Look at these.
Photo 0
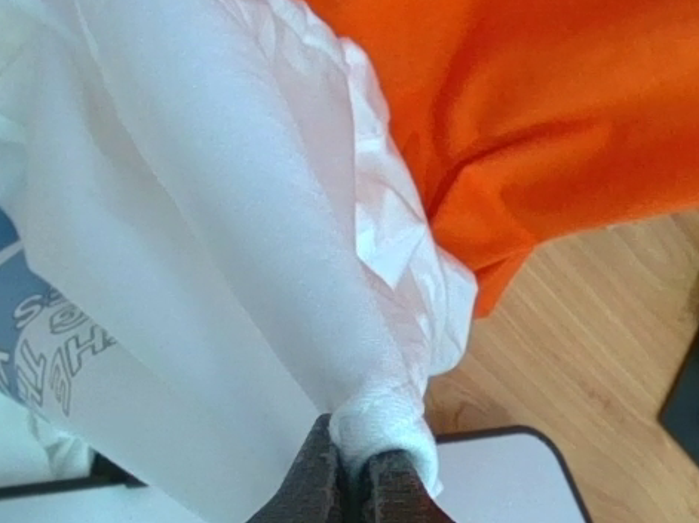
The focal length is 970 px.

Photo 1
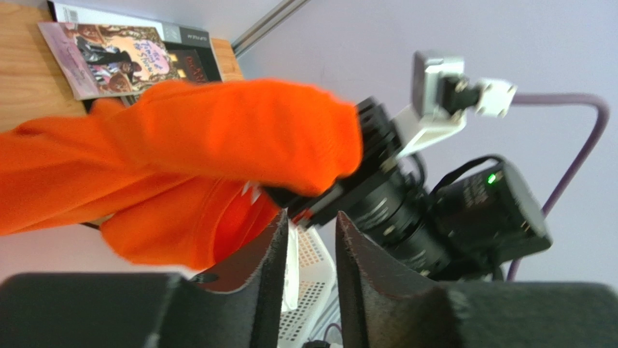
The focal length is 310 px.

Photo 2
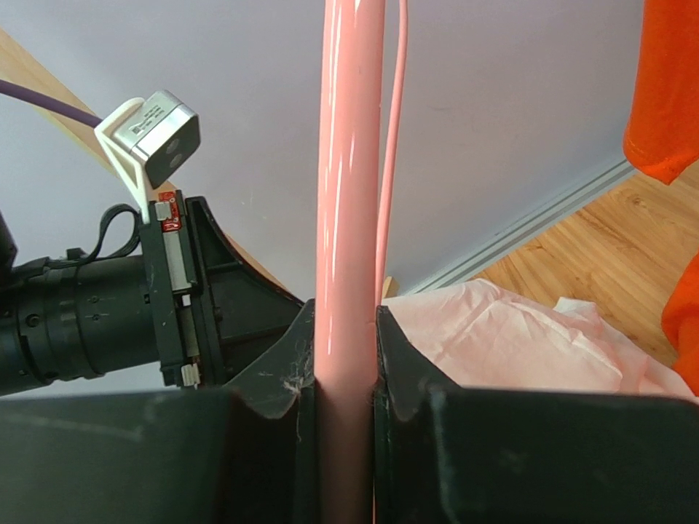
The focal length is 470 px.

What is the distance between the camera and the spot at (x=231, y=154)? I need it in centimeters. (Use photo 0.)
approximately 15.3 cm

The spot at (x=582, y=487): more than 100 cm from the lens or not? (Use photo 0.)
no

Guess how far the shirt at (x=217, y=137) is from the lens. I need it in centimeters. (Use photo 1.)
approximately 18.7 cm

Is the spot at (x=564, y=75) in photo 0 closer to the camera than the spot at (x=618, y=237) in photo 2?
yes

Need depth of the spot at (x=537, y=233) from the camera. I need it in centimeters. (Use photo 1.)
approximately 21.1 cm

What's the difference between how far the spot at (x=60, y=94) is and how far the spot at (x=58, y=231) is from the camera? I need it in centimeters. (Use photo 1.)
approximately 10.5 cm

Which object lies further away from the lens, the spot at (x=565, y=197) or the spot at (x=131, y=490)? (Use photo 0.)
the spot at (x=565, y=197)

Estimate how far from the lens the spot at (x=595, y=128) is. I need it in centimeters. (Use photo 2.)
approximately 61.0 cm

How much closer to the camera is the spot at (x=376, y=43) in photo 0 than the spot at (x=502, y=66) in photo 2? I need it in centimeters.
8.7 cm

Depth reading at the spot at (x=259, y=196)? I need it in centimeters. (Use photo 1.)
approximately 25.5 cm

